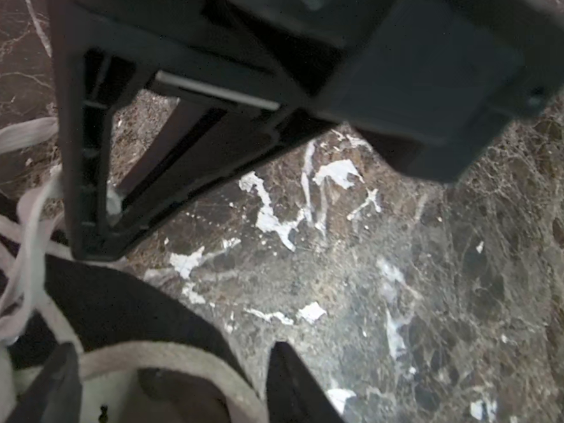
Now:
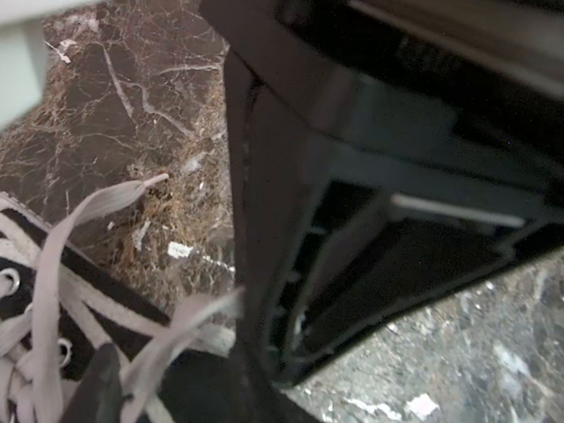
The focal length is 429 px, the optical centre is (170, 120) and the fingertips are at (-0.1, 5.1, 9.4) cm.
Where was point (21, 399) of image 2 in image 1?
out of view
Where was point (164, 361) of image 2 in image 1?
[40, 264]
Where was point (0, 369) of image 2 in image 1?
out of view
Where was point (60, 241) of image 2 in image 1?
out of view
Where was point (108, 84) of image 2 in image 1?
[27, 23]
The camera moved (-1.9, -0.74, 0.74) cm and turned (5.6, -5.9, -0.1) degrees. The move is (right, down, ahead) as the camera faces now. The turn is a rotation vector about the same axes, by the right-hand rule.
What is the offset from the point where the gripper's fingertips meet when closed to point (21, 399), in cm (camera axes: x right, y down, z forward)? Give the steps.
In image 1: out of view, so can't triangulate
Depth by eye ≈ 13.1 cm
Right of the camera ≈ -4.5 cm
Down from the camera ≈ 8.0 cm
Offset = (right, down, depth) - fingertips = (-4.5, 8.0, 13.1) - (-0.1, 5.1, 9.4) = (-4.4, 2.9, 3.7) cm
If I closed now, would that point be between the fingertips? no
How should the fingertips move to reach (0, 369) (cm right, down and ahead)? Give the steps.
In image 1: out of view, so can't triangulate
Depth by eye ≈ 14.0 cm
Right of the camera ≈ -5.5 cm
Down from the camera ≈ 7.6 cm
Offset = (right, down, depth) - fingertips = (-5.5, 7.6, 14.0) - (-0.1, 5.1, 9.4) = (-5.4, 2.5, 4.6) cm
If I closed now, would that point be between the fingertips? no
